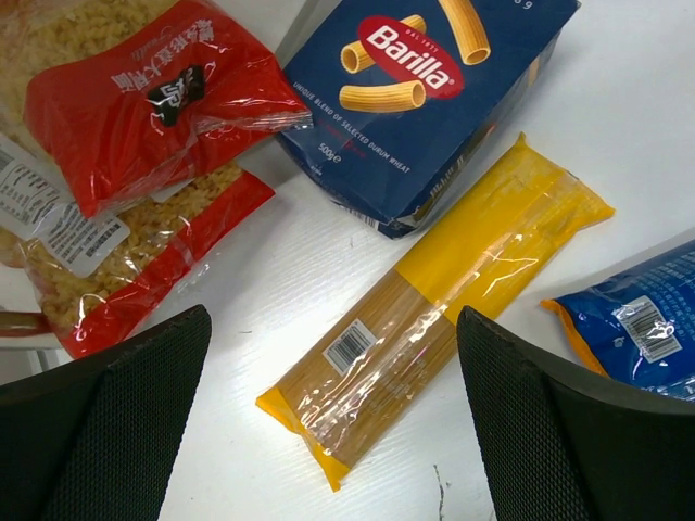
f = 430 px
**Horizontally in the frame, is the box at [406, 81] to the right or left of the hand?**
right

**Is moving the gripper left a move toward the long yellow bag at [358, 379]? Return a boolean.**
False

**If the camera-carrying gripper advances 9 centimetres, do the fingertips stop short of the point even with the long yellow bag at [358, 379]? Return a boolean.**
False

**Should the box at [406, 81] go down or up in the frame in order to reach the long yellow bag at [358, 379]?**
down

